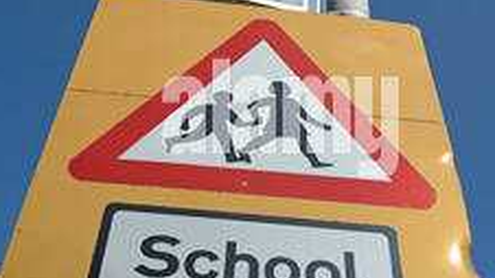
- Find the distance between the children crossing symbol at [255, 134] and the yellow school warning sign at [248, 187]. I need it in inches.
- About 5.4 inches.
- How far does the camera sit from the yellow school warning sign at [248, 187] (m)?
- About 1.318 meters from the camera.
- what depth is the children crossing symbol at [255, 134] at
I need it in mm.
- About 1416 millimeters.
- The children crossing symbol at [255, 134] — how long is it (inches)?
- Approximately 25.9 inches.
